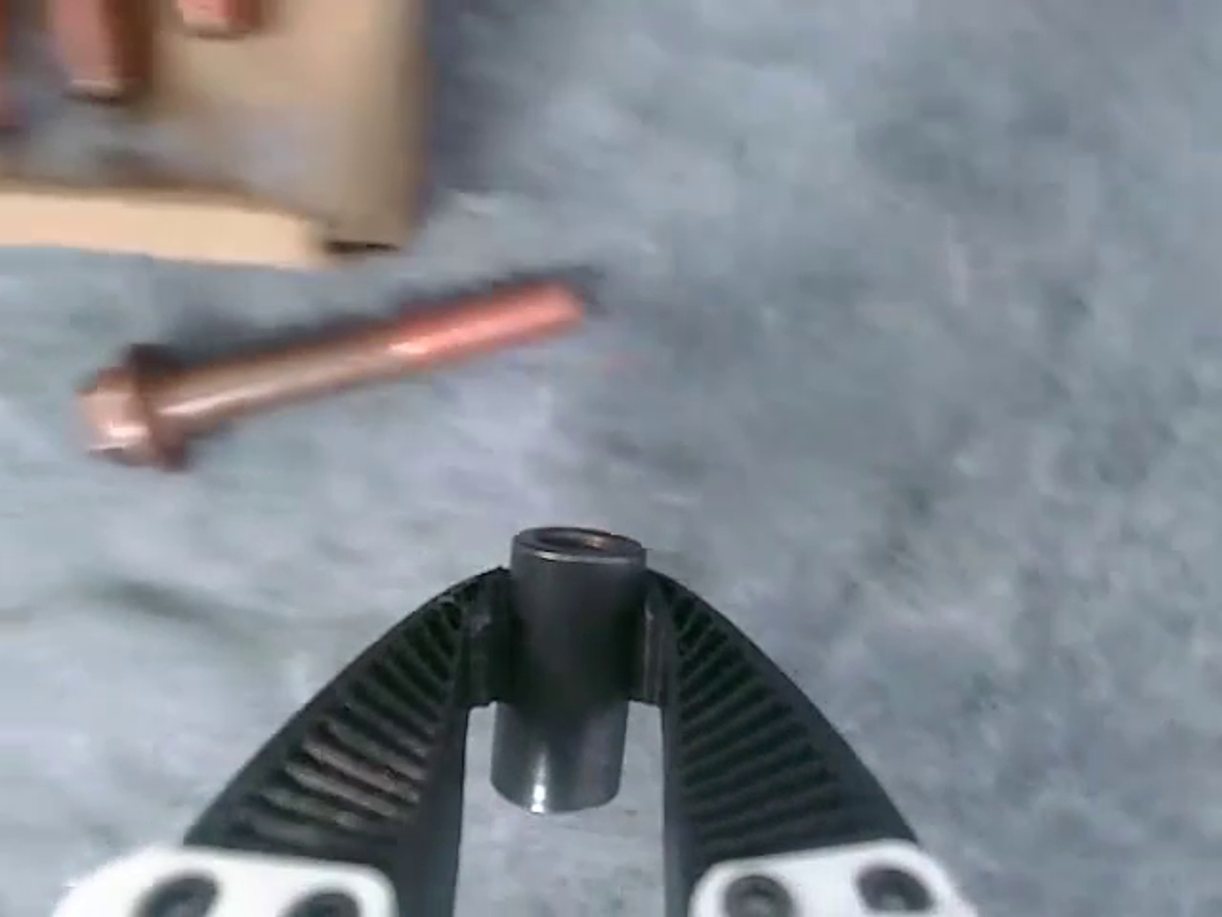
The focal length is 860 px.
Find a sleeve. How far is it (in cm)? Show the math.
Location: (568, 688)
Edge pixels: (558, 811), (584, 529)
Size in the image = sqrt((584 - 558)**2 + (811 - 529)**2) = 283 px
True size ~ 3.9 cm
Depth = focal length * true size / size in the image = 860 * 3.9 / 283 = 11.9 cm
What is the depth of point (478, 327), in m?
0.135
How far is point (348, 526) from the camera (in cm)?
15.0
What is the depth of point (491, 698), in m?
0.116
